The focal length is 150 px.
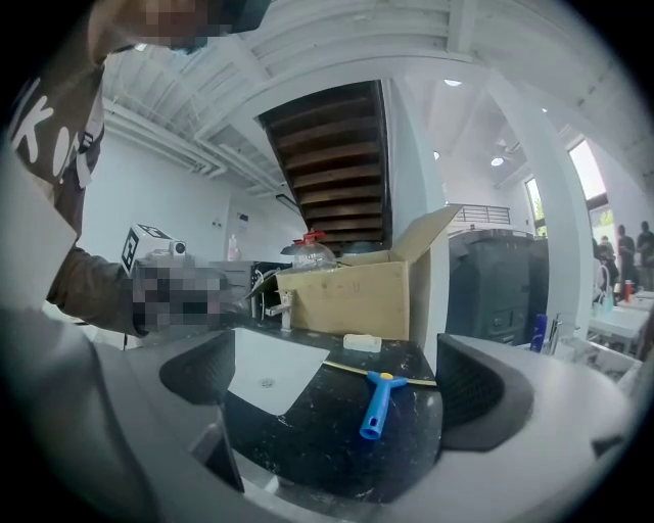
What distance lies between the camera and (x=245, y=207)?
279.5 cm

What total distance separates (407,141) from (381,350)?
1307mm

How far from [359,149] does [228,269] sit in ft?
5.767

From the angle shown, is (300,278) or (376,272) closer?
(376,272)

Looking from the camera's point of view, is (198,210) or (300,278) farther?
(198,210)

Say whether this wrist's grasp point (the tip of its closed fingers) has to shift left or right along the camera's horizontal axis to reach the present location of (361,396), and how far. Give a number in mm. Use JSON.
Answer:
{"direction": "right", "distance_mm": 73}

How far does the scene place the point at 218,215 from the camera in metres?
2.227

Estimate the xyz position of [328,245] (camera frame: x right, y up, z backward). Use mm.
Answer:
(0, 268, -2800)

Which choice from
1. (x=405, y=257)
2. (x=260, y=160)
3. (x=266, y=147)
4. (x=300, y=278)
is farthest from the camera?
(x=260, y=160)

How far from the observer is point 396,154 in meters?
1.378

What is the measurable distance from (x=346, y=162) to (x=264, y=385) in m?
2.063

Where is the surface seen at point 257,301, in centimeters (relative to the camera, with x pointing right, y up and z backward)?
(-44.6, -26.0, -89.4)

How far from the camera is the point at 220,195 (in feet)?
7.286

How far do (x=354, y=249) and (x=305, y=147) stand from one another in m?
1.342

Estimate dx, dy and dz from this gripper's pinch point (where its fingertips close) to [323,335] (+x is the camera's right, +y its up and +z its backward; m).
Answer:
(-0.013, -0.243, -0.463)

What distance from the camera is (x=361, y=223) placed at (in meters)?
2.355

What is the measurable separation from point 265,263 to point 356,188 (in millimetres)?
1583

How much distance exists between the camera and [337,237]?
2.659 m

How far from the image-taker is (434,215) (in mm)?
566

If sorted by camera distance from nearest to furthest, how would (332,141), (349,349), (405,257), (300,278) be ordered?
1. (349,349)
2. (405,257)
3. (300,278)
4. (332,141)

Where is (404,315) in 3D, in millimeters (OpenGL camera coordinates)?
(265, -193, -493)

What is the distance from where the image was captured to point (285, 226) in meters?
3.986

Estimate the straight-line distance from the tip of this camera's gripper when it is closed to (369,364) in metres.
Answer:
0.373

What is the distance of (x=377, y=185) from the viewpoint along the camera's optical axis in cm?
186.1

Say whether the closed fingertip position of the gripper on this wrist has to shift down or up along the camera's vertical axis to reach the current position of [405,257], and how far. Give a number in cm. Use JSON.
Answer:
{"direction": "up", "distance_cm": 6.2}

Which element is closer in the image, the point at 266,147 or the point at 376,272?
the point at 376,272

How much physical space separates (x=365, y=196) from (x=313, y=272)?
1685 mm
